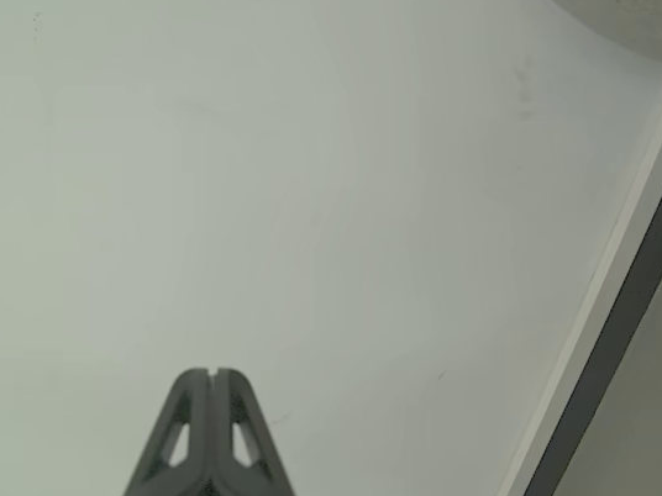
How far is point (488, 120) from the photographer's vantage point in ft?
1.885

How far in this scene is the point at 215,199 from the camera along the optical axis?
0.545 m

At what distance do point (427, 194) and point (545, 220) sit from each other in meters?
0.122

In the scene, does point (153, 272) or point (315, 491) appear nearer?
point (153, 272)

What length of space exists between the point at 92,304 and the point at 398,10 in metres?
0.365

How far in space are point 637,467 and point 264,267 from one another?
44.4 centimetres

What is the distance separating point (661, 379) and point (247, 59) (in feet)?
1.666

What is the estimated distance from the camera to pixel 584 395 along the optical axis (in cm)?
71.2

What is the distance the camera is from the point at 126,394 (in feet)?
1.960

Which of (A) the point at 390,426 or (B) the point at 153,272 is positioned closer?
(B) the point at 153,272

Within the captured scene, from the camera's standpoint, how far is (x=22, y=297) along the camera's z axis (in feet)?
1.758

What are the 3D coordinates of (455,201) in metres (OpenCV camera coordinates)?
(0.110, -0.040, 0.598)

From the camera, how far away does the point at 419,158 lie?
0.574 m

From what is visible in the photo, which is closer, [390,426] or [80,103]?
[80,103]

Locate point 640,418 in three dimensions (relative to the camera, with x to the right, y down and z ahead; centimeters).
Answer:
(31.9, 18.0, 66.9)

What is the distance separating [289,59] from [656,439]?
514 mm

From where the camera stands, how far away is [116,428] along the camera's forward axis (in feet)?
1.999

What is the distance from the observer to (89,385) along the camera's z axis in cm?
58.4

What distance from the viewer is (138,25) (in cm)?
48.2

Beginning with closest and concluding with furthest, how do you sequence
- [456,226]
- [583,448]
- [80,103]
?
[80,103]
[456,226]
[583,448]

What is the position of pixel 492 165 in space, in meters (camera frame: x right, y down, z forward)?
(0.139, -0.070, 0.591)

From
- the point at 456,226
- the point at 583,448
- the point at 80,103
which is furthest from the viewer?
the point at 583,448

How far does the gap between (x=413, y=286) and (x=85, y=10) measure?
37.9 centimetres
